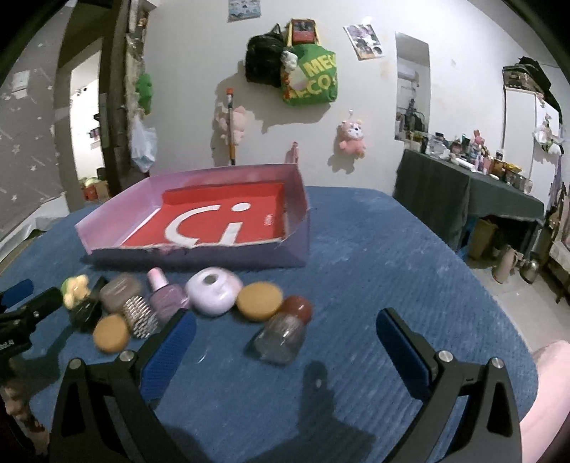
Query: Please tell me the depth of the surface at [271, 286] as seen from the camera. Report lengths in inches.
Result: 7.4 in
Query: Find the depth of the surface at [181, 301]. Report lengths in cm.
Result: 17.0 cm
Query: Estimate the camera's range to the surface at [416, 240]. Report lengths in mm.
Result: 286 mm
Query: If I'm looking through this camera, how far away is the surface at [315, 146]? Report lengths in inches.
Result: 51.0 in
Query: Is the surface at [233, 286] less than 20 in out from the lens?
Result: yes
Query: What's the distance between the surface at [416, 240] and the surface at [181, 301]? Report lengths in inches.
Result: 12.4 in
